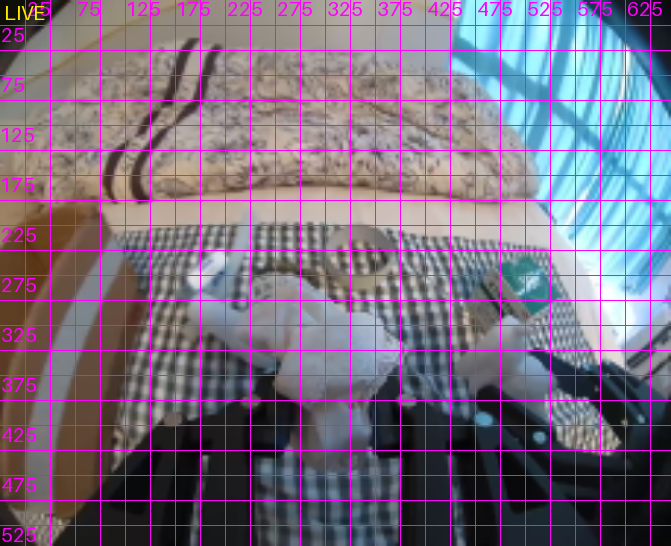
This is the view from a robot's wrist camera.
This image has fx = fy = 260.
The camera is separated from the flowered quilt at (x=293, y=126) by 42.7 centimeters.
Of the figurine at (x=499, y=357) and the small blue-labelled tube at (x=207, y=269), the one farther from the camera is the small blue-labelled tube.
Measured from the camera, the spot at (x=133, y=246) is 32.4 centimeters away.
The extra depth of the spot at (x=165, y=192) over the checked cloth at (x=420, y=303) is 11.2 centimeters.
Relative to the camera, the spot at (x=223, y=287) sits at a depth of 28.5 centimeters.
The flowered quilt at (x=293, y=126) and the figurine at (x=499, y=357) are 49.5 centimeters apart.
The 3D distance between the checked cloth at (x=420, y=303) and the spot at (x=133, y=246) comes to 42.6 centimeters.
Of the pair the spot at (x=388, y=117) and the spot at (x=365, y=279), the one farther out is the spot at (x=388, y=117).
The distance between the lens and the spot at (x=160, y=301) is 27.4 centimeters.
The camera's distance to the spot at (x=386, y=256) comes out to 31.9 centimeters.
